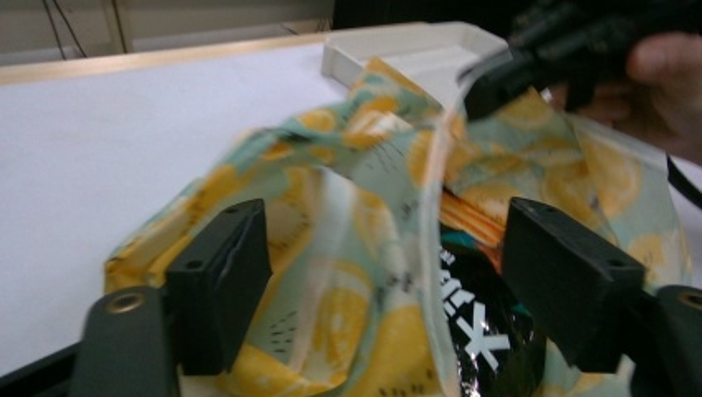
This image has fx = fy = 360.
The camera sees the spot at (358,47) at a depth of 0.471 m.
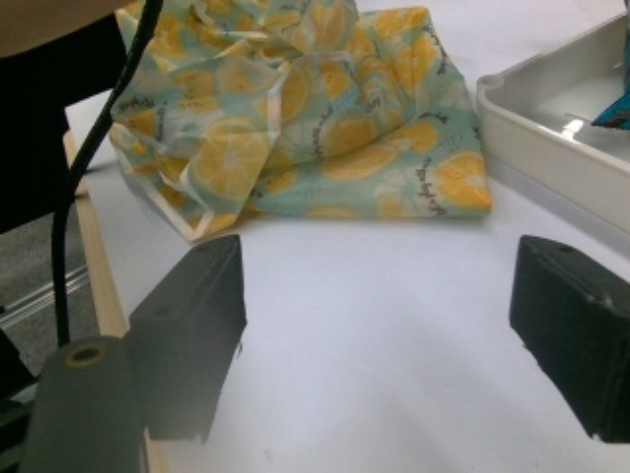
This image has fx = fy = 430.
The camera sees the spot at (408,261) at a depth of 0.222 m.
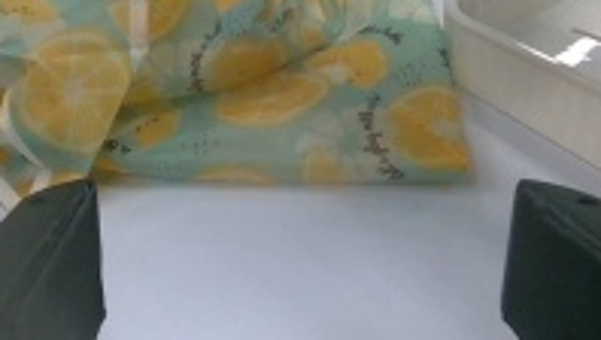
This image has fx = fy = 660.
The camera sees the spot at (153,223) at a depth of 0.255 m.
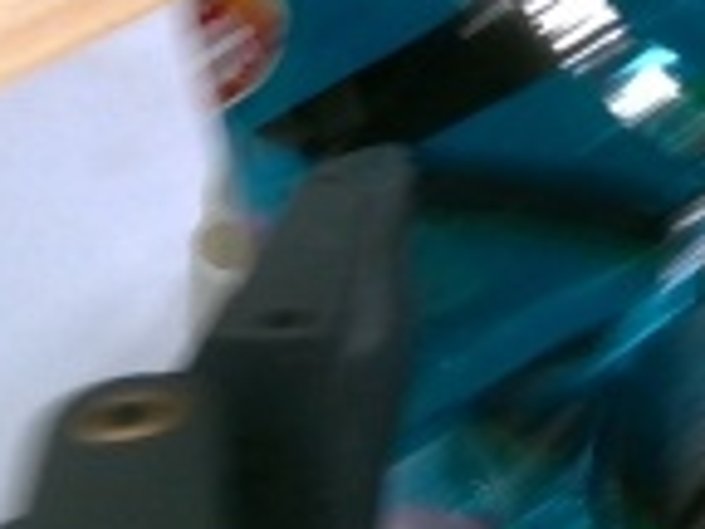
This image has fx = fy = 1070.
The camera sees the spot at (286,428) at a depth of 0.077 m.
